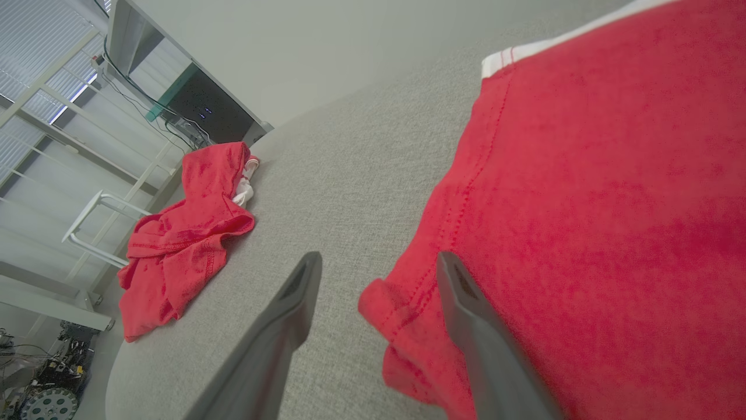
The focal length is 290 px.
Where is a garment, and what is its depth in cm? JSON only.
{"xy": [177, 252], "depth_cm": 28.4}
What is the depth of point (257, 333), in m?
0.071
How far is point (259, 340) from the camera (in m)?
0.069
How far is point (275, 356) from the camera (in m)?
0.068
